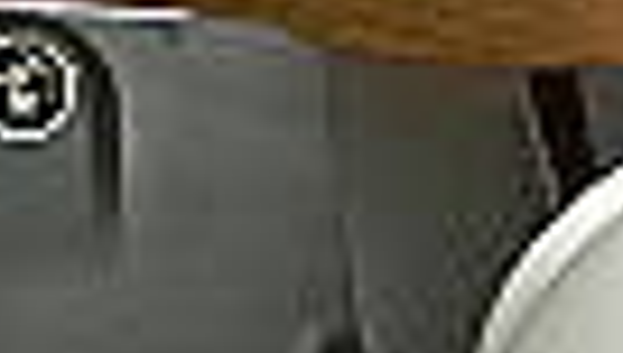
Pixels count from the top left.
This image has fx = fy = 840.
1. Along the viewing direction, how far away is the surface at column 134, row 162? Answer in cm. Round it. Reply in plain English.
Its depth is about 46 cm.
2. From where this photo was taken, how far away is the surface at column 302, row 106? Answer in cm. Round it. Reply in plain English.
I'd estimate 51 cm.
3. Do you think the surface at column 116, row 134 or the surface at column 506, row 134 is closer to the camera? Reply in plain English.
It's the surface at column 116, row 134.
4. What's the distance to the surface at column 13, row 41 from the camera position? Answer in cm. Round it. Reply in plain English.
That's 45 cm.
